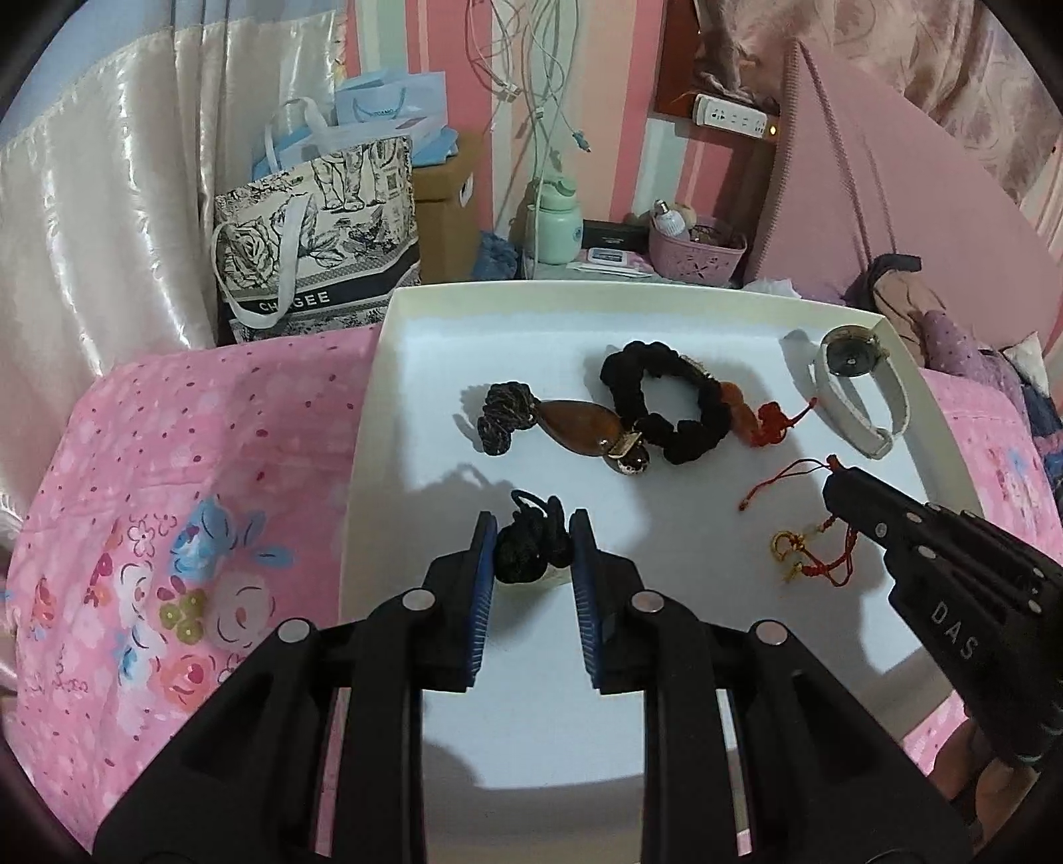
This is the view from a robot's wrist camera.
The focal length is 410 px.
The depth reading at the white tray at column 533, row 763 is 10.7 cm.
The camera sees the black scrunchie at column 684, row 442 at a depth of 16.7 cm.
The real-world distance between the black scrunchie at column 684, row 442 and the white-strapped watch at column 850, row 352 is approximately 14.0 cm.
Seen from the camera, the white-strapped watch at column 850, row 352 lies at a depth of 19.0 cm.
